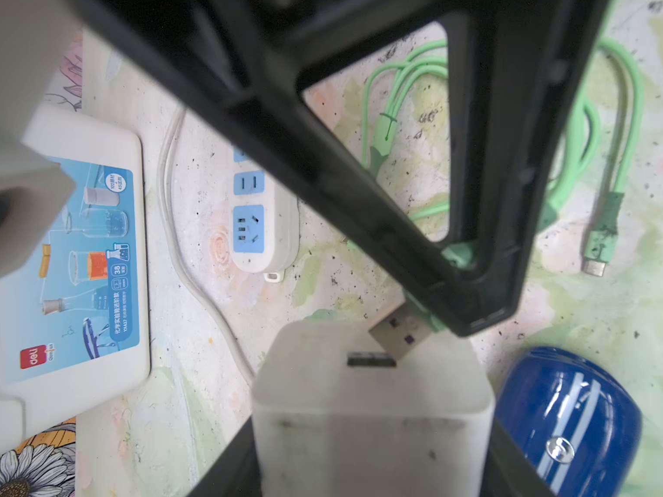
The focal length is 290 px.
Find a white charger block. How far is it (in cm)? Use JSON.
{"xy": [371, 437], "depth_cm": 6.1}
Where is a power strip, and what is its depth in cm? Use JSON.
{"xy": [264, 229], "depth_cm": 21.8}
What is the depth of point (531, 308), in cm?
16.3
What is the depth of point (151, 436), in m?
0.348
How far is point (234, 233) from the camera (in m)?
0.233
